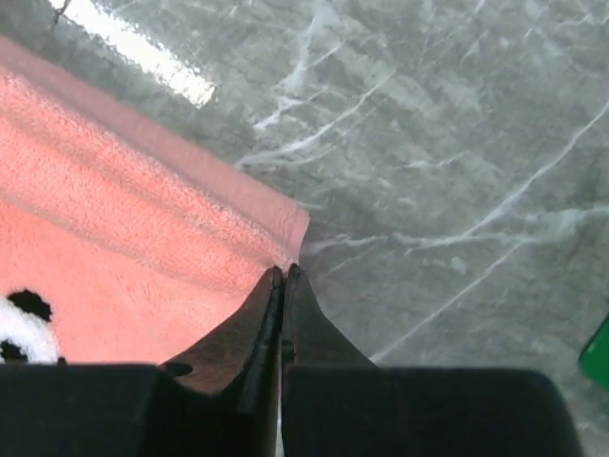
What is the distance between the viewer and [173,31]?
192 mm

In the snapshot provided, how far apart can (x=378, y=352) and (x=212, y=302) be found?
8.3 cm

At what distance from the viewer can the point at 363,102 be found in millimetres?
205

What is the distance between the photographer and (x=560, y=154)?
21.8cm

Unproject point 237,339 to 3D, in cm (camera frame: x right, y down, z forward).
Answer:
(-1.3, 2.1, 9.0)

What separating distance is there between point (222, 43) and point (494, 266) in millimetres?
155

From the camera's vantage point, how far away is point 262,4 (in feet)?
0.637

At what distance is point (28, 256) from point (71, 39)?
0.087 metres

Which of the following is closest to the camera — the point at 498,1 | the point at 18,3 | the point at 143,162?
the point at 143,162

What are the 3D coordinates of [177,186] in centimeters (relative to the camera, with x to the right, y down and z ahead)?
(-4.3, -1.4, 16.3)

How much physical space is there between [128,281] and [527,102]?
0.187 metres

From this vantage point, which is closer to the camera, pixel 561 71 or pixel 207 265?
pixel 207 265

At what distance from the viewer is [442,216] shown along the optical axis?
216mm

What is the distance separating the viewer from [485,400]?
0.032 m

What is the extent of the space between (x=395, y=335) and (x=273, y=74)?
0.127 m

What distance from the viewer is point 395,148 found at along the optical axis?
20.9cm

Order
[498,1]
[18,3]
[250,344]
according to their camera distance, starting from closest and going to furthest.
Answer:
[250,344]
[18,3]
[498,1]

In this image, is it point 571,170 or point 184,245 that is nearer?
point 184,245

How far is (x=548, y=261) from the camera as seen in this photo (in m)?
0.225

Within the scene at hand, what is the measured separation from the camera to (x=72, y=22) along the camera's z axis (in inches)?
7.36

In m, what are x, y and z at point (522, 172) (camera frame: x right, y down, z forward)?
(0.099, -0.026, 0.217)

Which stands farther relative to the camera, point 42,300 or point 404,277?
point 404,277
